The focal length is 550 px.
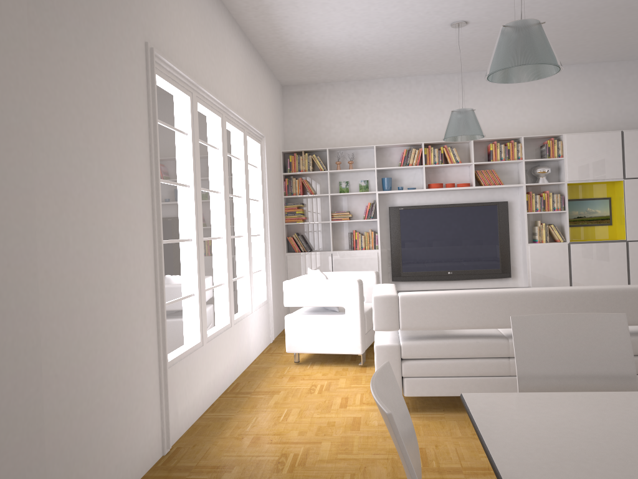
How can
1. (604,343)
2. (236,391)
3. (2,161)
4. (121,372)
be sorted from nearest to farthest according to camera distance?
(2,161), (604,343), (121,372), (236,391)

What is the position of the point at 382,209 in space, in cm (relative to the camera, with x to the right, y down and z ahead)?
(92, -27, 801)

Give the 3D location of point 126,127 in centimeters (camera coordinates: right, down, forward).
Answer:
(-107, -56, 308)

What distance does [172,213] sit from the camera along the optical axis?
3836mm

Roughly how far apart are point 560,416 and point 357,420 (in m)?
2.30

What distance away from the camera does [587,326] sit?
2360 millimetres

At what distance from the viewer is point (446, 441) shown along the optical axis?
3.39 m

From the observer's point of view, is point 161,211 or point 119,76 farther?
point 161,211

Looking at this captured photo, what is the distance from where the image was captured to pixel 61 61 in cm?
246

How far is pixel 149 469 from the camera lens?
3.17 meters

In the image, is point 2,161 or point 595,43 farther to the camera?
point 595,43

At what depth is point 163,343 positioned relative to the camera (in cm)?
340

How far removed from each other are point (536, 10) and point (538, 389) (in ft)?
15.4

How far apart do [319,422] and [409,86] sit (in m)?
5.58

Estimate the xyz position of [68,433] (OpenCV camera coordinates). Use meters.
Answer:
(-1.09, 0.89, 2.40)

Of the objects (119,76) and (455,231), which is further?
(455,231)

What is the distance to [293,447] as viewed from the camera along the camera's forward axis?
341 centimetres

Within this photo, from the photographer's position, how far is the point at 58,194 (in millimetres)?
2397

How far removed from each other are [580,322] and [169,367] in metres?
2.44

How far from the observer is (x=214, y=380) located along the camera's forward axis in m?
4.42

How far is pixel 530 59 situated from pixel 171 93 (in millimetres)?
2379

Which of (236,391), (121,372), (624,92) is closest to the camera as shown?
(121,372)

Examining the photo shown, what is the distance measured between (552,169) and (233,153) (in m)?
4.70
